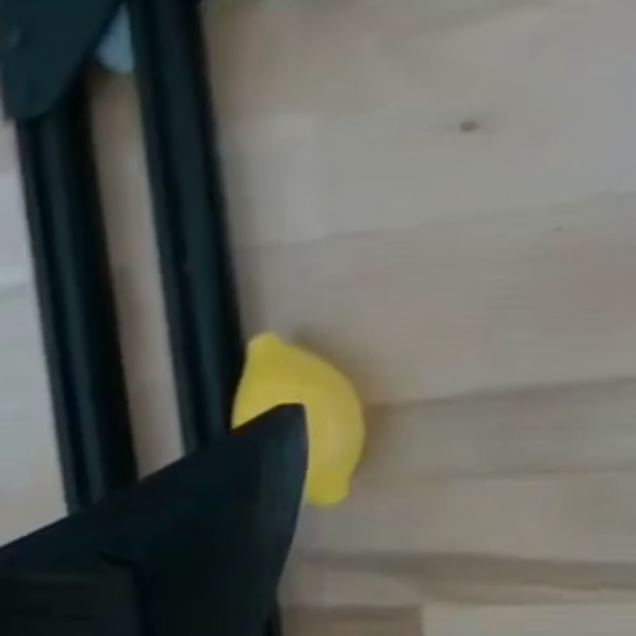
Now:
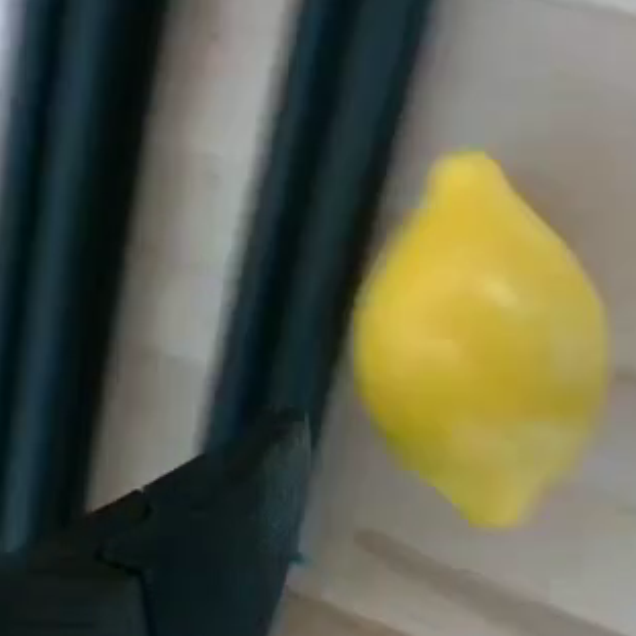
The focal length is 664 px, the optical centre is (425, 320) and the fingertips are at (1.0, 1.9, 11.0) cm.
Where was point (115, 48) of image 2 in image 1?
[92, 342]
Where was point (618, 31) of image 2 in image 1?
[326, 248]
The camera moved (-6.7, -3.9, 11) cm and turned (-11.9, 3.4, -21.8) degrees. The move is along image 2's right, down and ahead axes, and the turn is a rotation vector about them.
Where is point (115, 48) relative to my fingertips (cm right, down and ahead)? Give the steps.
Same point in image 1: (92, 342)
Lens distortion: small
Corrected for the turn = (92, 342) rotated by (11.9, -3.4, 21.8) degrees = (73, 62)
Shift in x = 73 − 115 = -42 px
Pixels from centre = 73 − 425 = -352 px
Depth = (focal length × move right − pixels from centre × move ahead) ÷ shift = (664 × (-6.7) − (-352) × 11) ÷ (-42) = (-4448.8 − (-3872)) ÷ (-42) = -576.8 ÷ (-42) = 13.7 cm
Right of the camera = (x − centre x) × depth ÷ focal length = (115 − 425) × 13.7 ÷ 664 = -6.4 cm
Down from the camera = (y − centre y) × depth ÷ focal length = (48 − 320) × 13.7 ÷ 664 = -5.6 cm
From the fingertips = (right, down, depth) − fingertips = (-6.4, -5.6, 13.7) − (1.0, 1.9, 11.0) = (-7.4, -7.5, 2.7) cm
Is that point where the fingertips would close? no
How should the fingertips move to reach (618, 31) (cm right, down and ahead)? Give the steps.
Same point in image 1: (326, 248)
Lens distortion: small
Corrected for the turn = (326, 248) rotated by (11.9, -3.4, 21.8) degrees = (343, 63)
Shift in x = 343 − 618 = -275 px
Pixels from centre = 343 − 425 = -82 px
Depth = (focal length × move right − pixels from centre × move ahead) ÷ shift = (664 × (-6.7) − (-82) × 11) ÷ (-275) = (-4448.8 − (-902)) ÷ (-275) = -3546.8 ÷ (-275) = 12.9 cm
Right of the camera = (x − centre x) × depth ÷ focal length = (618 − 425) × 12.9 ÷ 664 = 3.7 cm
Down from the camera = (y − centre y) × depth ÷ focal length = (31 − 320) × 12.9 ÷ 664 = -5.6 cm
From the fingertips = (right, down, depth) − fingertips = (3.7, -5.6, 12.9) − (1.0, 1.9, 11.0) = (2.7, -7.5, 1.9) cm
Is that point where the fingertips would close? no
